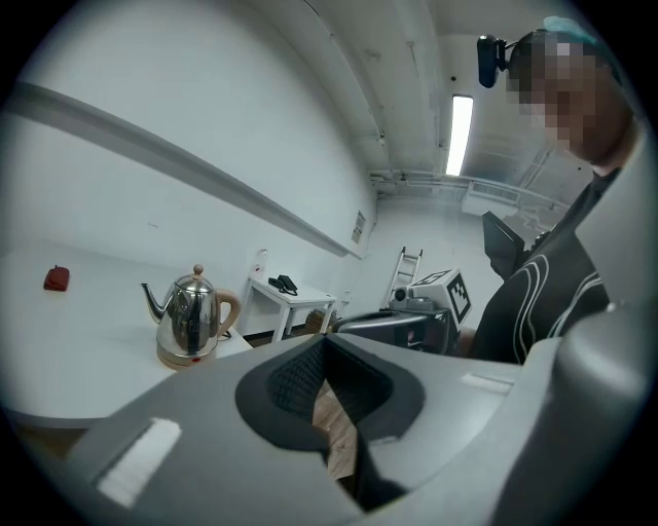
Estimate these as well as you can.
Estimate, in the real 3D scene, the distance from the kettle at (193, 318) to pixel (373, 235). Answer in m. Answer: Approximately 3.460 m.
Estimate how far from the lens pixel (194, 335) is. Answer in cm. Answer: The depth is 24.1 cm.
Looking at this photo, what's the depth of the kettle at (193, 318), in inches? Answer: Approximately 9.5 in.
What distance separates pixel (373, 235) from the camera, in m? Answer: Approximately 3.371 m.
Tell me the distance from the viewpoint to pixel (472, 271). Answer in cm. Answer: I'd estimate 235.4 cm.
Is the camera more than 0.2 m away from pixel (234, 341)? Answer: yes
